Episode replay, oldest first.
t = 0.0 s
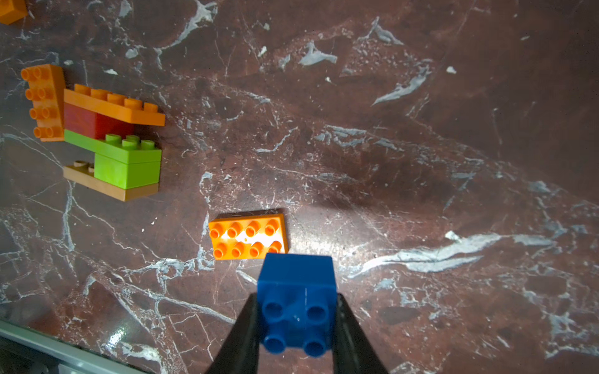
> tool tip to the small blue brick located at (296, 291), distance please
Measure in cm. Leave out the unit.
1.7
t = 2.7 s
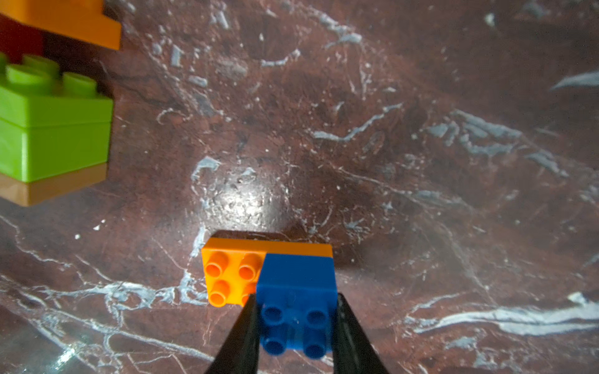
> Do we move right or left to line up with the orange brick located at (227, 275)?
left
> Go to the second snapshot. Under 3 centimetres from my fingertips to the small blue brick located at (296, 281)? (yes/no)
yes
